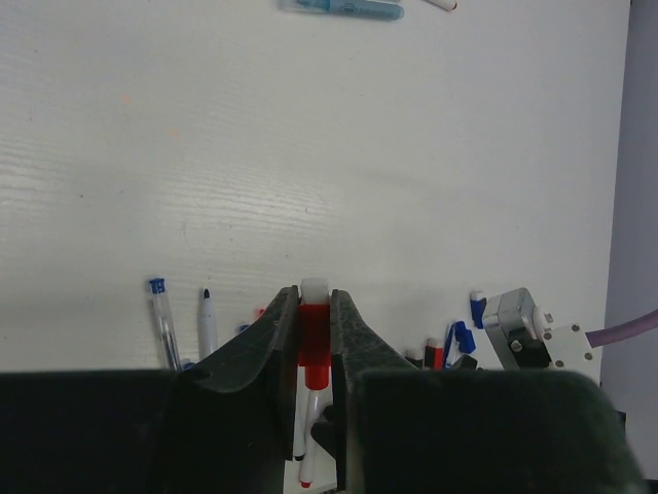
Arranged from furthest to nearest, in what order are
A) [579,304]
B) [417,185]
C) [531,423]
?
[579,304]
[417,185]
[531,423]

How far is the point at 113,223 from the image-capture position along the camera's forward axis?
0.22 meters

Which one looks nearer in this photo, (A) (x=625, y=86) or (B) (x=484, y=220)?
(B) (x=484, y=220)

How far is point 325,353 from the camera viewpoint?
0.458 ft

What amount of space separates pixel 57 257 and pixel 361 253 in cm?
20.6

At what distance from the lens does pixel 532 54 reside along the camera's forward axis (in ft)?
1.55

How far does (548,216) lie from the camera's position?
1.686 feet

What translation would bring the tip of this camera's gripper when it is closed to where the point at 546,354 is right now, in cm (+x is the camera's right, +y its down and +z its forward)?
(11.5, 3.6, 5.4)

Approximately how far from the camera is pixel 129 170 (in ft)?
0.73

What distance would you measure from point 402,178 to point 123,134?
220mm

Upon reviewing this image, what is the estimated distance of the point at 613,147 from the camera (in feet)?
2.06

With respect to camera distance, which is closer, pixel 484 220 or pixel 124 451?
pixel 124 451

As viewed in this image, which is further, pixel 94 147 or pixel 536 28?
pixel 536 28

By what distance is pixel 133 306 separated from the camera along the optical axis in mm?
228

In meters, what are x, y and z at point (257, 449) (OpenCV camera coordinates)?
(-0.012, 0.032, 0.064)

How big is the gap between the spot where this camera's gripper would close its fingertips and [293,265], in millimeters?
143

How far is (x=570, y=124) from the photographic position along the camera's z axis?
537mm

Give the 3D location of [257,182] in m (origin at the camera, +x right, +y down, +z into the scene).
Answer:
(-0.050, -0.047, 0.271)

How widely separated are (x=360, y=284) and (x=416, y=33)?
22.9cm

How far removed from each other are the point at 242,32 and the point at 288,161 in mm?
87

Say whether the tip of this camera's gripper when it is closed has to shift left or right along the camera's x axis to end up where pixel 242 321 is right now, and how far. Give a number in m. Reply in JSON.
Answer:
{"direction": "left", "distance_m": 0.054}

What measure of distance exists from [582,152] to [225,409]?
65.5 centimetres

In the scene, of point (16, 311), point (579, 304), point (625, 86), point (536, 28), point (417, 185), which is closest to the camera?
point (16, 311)

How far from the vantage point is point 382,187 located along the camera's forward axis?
0.34m

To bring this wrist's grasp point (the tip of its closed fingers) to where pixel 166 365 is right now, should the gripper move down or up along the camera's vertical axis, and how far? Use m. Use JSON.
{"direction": "down", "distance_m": 0.051}

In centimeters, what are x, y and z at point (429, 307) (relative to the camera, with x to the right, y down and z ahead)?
(9.2, 5.2, 38.2)

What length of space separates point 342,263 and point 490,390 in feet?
0.94
